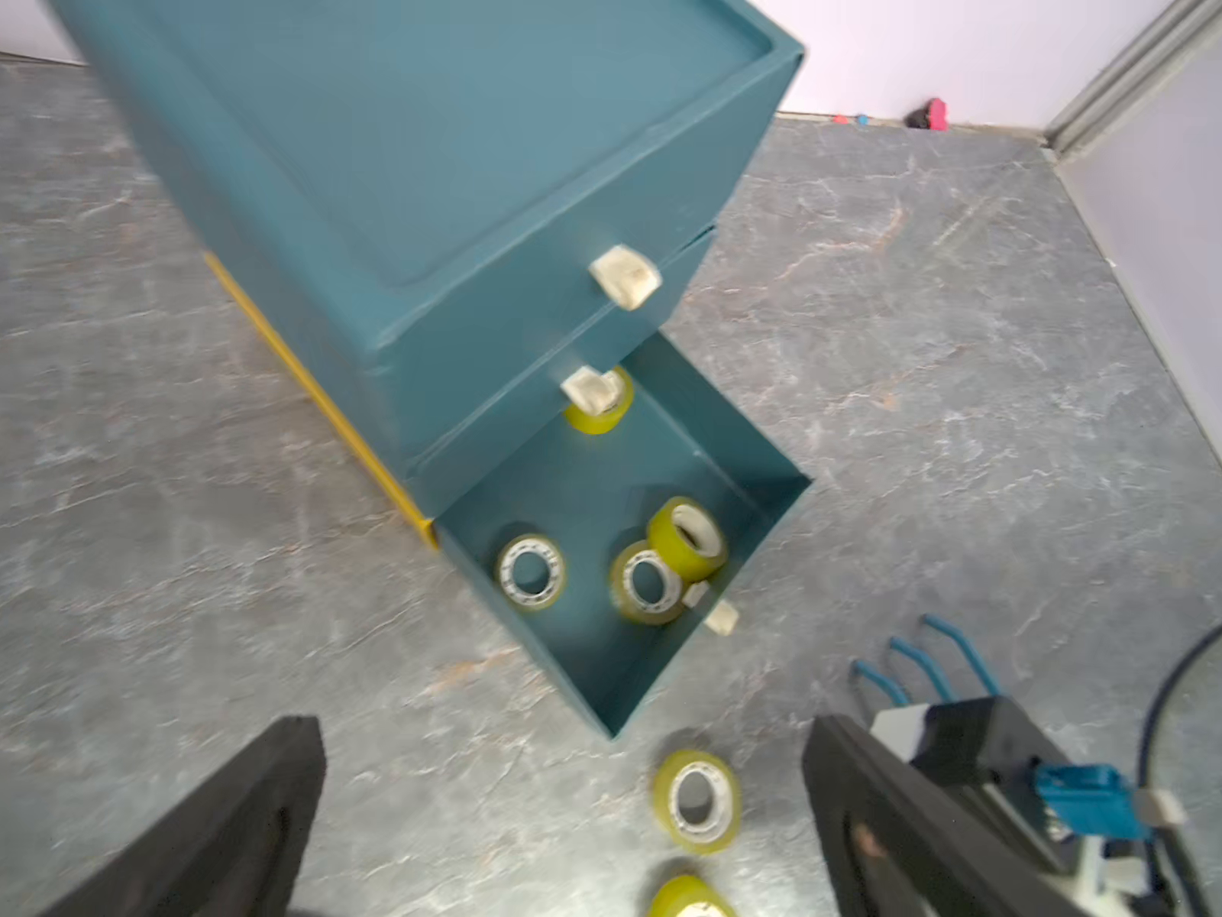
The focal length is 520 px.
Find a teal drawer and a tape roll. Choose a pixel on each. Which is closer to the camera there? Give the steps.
Teal drawer: pixel (580, 488), depth ≈ 34.8 cm
Tape roll: pixel (697, 791), depth ≈ 29.4 cm
Compare the depths: 29.4 < 34.8
Closer: tape roll
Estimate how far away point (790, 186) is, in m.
0.482
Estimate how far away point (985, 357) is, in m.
0.443
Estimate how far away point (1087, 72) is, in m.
0.559
